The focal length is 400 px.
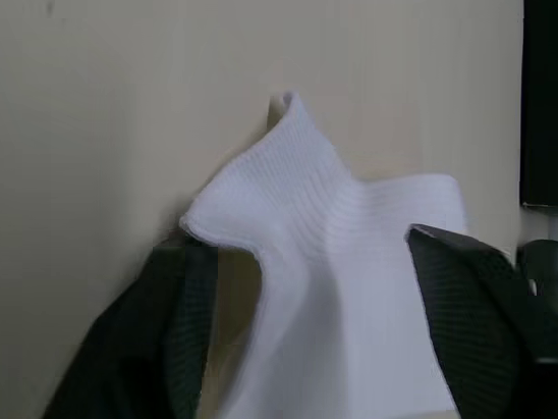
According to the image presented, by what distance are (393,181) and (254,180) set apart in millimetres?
70

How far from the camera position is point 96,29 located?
7.8cm

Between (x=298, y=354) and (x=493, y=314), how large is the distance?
0.184ft

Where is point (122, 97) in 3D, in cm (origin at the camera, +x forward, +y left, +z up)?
(8.2, 3.3, 2.3)

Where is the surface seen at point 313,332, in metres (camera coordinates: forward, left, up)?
(0.112, -0.010, -0.034)

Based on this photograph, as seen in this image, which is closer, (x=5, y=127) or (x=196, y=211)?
(x=5, y=127)

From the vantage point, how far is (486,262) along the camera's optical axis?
2.83 inches

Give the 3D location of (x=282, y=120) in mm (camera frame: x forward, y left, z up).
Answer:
(110, -1, 25)

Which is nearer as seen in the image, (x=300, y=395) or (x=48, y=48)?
(x=48, y=48)

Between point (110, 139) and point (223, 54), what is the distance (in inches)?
1.55

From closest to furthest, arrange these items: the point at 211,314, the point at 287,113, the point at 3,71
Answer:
the point at 3,71 → the point at 211,314 → the point at 287,113

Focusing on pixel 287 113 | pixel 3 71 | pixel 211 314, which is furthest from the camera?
pixel 287 113

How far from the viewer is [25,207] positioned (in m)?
0.069

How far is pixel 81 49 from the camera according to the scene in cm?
7.6

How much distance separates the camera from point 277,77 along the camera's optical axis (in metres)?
0.116

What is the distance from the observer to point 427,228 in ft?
0.315

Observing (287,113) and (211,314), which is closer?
(211,314)

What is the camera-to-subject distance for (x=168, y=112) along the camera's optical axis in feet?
0.296

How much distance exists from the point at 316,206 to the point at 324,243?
1.2cm

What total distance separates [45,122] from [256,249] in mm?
53

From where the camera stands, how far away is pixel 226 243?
9.6cm

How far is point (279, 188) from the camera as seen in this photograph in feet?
0.363

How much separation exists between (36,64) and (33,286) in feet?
0.130
